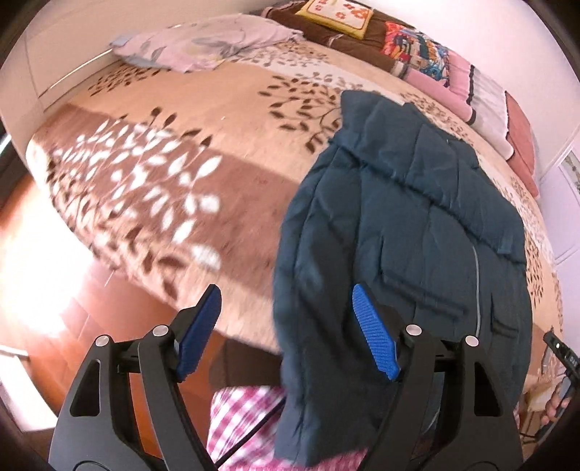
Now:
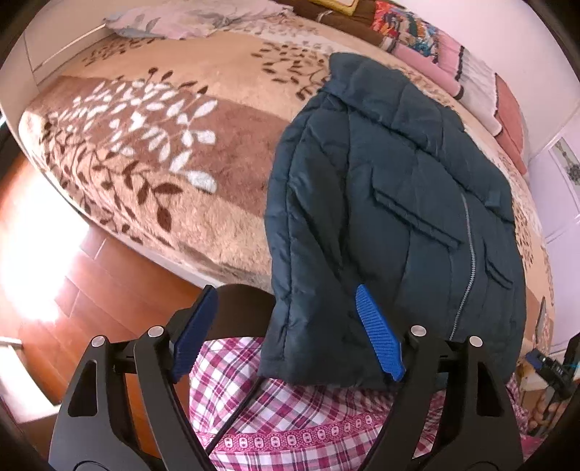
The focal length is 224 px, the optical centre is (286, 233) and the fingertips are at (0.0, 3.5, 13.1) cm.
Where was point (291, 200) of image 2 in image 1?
[298, 294]
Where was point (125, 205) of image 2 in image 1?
[131, 269]
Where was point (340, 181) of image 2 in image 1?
[347, 263]
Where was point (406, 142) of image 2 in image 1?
[419, 200]
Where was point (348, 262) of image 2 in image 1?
[349, 346]
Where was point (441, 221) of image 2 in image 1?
[449, 289]
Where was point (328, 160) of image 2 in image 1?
[336, 238]
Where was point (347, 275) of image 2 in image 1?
[349, 358]
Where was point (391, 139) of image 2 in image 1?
[404, 198]
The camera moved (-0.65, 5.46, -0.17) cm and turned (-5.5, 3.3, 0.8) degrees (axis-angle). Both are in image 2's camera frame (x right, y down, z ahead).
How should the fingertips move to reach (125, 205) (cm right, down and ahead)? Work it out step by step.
Same point in image 1: (131, 269)
Lens distortion: too large to triangulate
Depth by eye ≈ 19.6 cm
Right of the camera ≈ -17.6 cm
Down from the camera ≈ -3.0 cm
Offset = (right, down, depth) - fingertips = (-17.6, -3.0, 19.6) - (0.0, 3.5, 13.1) = (-17.6, -6.5, 6.5) cm
Between the fingers? no
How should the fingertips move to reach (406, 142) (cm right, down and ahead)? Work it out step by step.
Same point in image 1: (419, 200)
Lens distortion: too large to triangulate
Depth by eye ≈ 25.3 cm
Right of the camera ≈ 16.2 cm
Down from the camera ≈ -12.3 cm
Offset = (right, down, depth) - fingertips = (16.2, -12.3, 25.3) - (0.0, 3.5, 13.1) = (16.2, -15.8, 12.2) cm
Between the fingers? no
